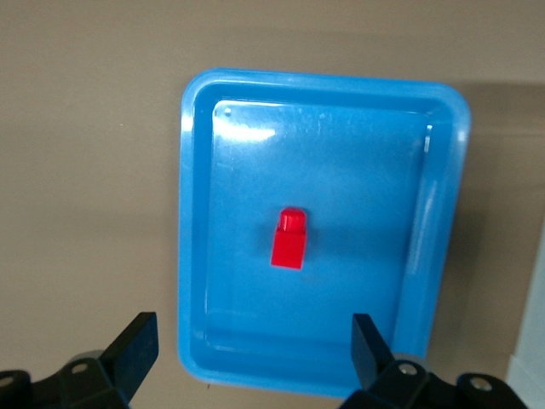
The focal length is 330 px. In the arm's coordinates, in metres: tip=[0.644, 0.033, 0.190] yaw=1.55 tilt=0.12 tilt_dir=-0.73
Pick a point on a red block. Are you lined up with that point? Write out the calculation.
Red block: pixel (289, 239)
Going straight down, the gripper lands at: (277, 242)
Offset right in the picture: about 0.013 m
Offset up in the picture: about 0.002 m
Picture right, in the arm's axes = (cos(yaw), sin(yaw)) = (cos(1.55), sin(1.55)) = (0.021, 1.000)
Picture up, in the arm's axes = (-sin(yaw), cos(yaw)) = (-1.000, 0.021)
Move = offset right * picture right + offset up * picture up = 0.013 * (0.021, 1.000) + 0.002 * (-1.000, 0.021) = (-0.002, 0.013) m
Target = tip + move = (0.644, 0.033) + (-0.002, 0.013) = (0.642, 0.046) m
Distance to move = sqrt((-0.002)^2 + 0.013^2) = 0.013 m
Lined up (within 0.02 m)? 0.013 < 0.02, so yes
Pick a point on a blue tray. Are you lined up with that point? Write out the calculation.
Blue tray: pixel (192, 213)
Going straight down, the gripper lands at: (277, 242)
Offset right in the picture: about -0.085 m
Offset up in the picture: about 0.029 m
Picture right, in the arm's axes = (cos(yaw), sin(yaw)) = (cos(1.55), sin(1.55)) = (0.021, 1.000)
Picture up, in the arm's axes = (-sin(yaw), cos(yaw)) = (-1.000, 0.021)
Move = offset right * picture right + offset up * picture up = -0.085 * (0.021, 1.000) + 0.029 * (-1.000, 0.021) = (-0.031, -0.084) m
Target = tip + move = (0.644, 0.033) + (-0.031, -0.084) = (0.613, -0.051) m
Distance to move = sqrt((-0.031)^2 + (-0.084)^2) = 0.090 m
Lined up (within 0.02 m)? 0.090 >= 0.02, so no
